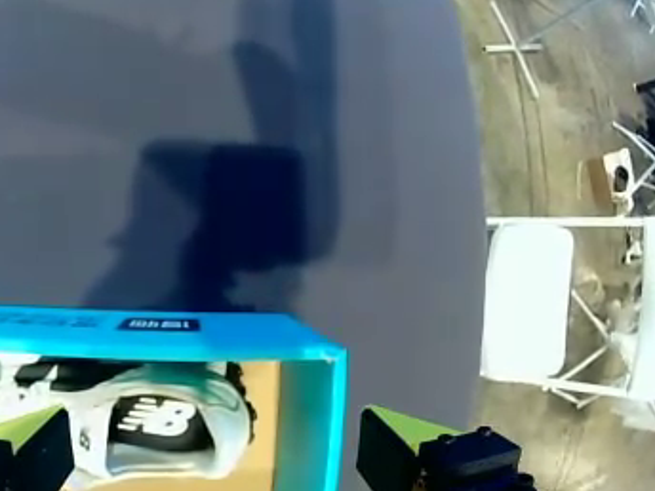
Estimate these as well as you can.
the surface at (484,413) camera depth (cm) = 141
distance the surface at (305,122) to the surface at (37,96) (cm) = 26
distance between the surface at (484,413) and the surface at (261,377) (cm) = 137
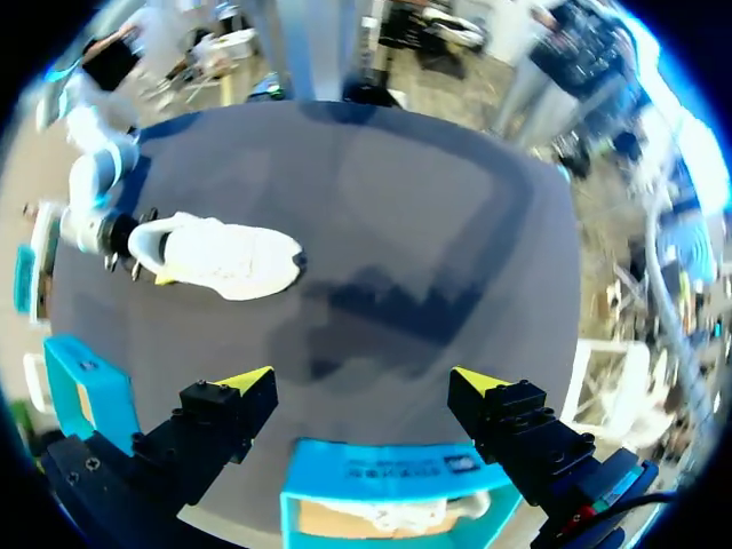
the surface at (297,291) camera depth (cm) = 36
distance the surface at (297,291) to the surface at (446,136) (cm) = 42
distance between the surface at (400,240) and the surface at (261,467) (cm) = 48
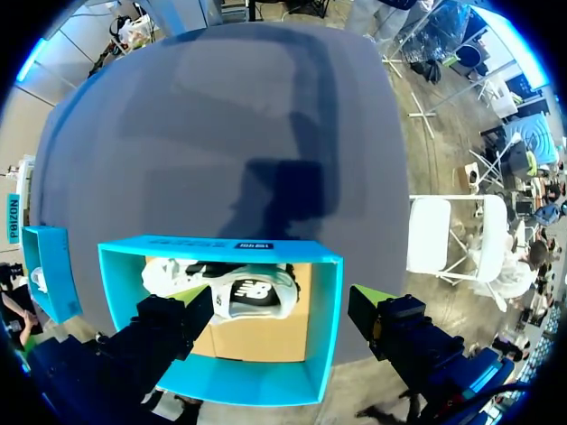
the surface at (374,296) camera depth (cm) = 9
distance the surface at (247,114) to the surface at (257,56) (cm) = 19
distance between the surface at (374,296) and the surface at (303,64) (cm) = 50
